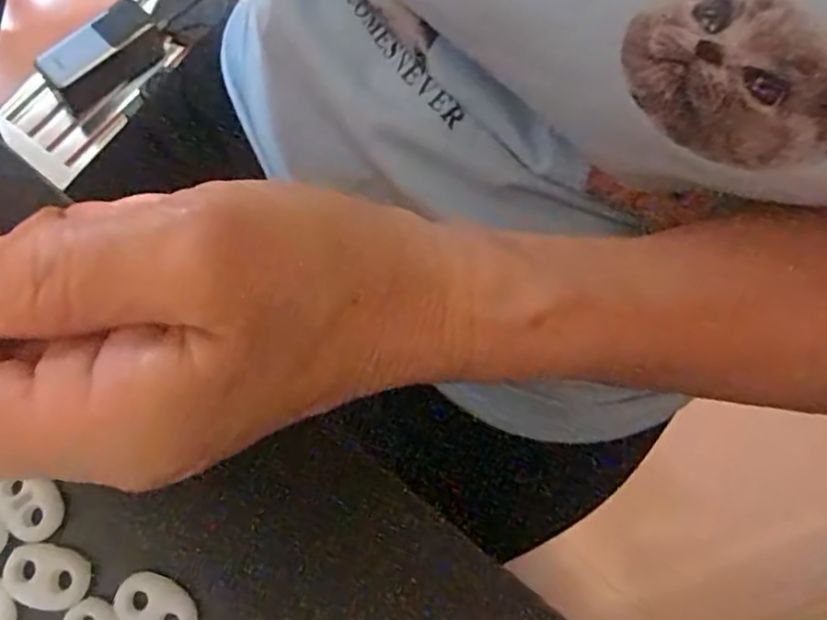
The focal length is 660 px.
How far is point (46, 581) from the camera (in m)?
0.170
